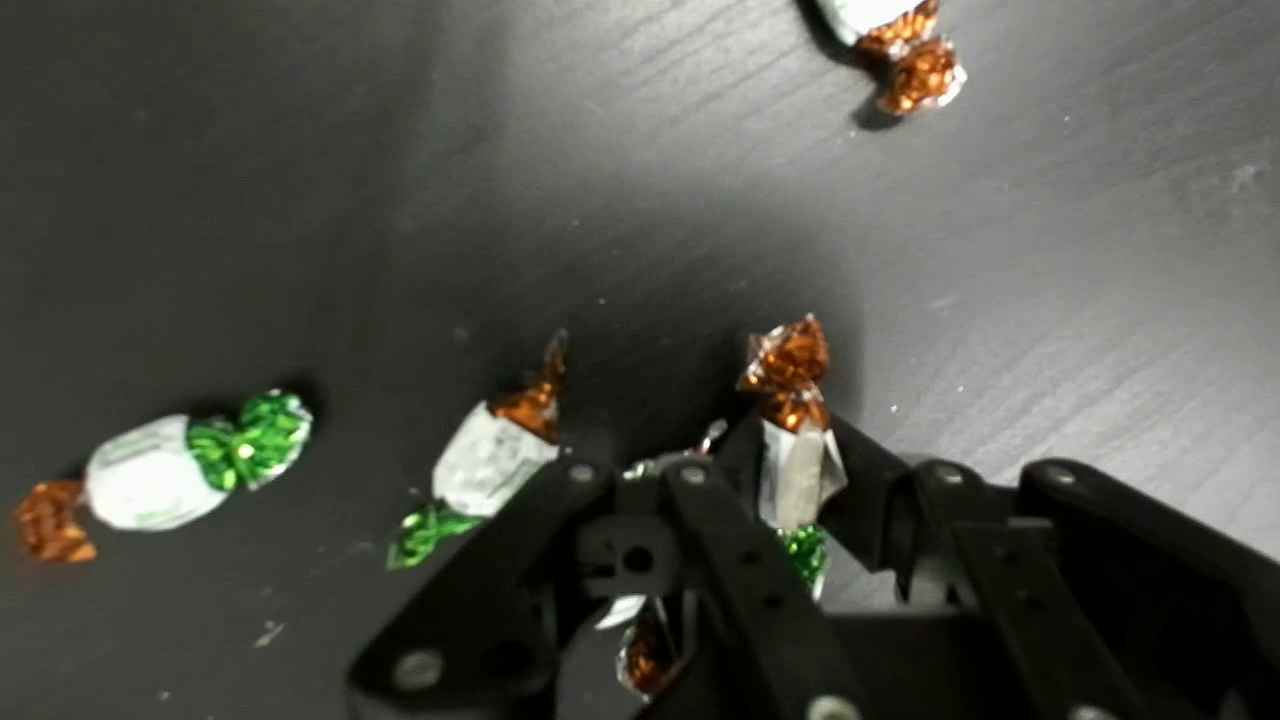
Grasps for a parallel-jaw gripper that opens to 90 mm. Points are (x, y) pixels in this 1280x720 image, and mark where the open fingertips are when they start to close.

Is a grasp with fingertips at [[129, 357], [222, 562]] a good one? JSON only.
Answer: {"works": true}

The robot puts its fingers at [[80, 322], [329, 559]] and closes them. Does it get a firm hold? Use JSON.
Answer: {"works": true}

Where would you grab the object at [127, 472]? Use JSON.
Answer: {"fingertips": [[151, 313], [242, 591]]}

